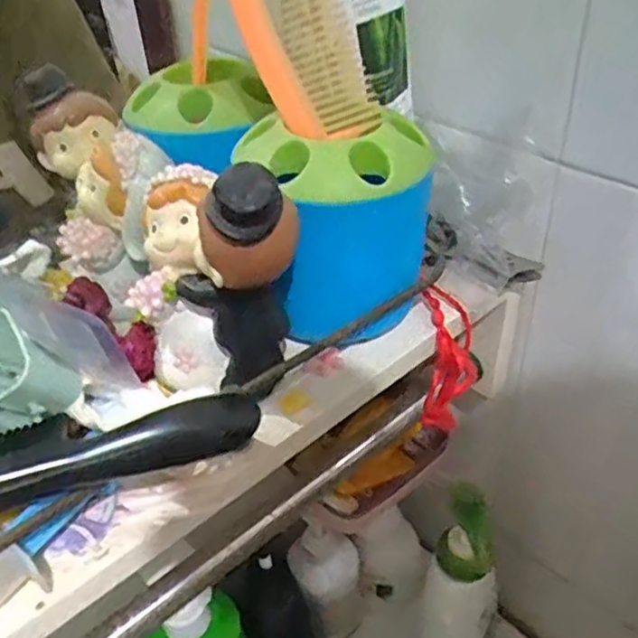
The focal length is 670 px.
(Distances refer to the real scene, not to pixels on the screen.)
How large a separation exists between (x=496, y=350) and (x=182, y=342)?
215 mm

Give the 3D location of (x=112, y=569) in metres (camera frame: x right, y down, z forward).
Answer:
(-0.079, 0.097, 0.258)

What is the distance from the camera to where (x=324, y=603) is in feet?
1.792

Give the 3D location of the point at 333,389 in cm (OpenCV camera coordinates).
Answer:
(0.7, 3.4, 32.4)

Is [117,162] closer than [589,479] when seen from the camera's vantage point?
Yes

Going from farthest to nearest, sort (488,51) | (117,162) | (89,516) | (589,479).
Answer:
(589,479) → (488,51) → (117,162) → (89,516)

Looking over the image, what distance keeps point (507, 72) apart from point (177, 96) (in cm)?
21.2

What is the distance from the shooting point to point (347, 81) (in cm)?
35.0

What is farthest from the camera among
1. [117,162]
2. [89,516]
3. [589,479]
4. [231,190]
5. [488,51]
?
[589,479]

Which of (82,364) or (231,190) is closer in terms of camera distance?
(231,190)

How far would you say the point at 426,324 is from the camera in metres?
0.362

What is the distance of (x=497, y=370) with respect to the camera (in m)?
0.444

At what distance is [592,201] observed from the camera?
347 mm

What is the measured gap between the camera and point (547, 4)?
14.12 inches

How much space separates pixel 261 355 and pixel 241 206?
85 mm

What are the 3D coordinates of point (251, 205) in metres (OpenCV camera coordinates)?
(-0.024, -0.040, 0.239)

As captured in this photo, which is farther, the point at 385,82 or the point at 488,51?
the point at 488,51

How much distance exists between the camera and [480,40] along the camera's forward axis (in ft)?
1.424

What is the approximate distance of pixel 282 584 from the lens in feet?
1.656

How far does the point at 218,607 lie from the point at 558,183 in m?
0.345

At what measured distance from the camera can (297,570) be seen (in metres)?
0.526

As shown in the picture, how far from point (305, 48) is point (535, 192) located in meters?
0.146

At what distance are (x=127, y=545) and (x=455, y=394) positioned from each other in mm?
190
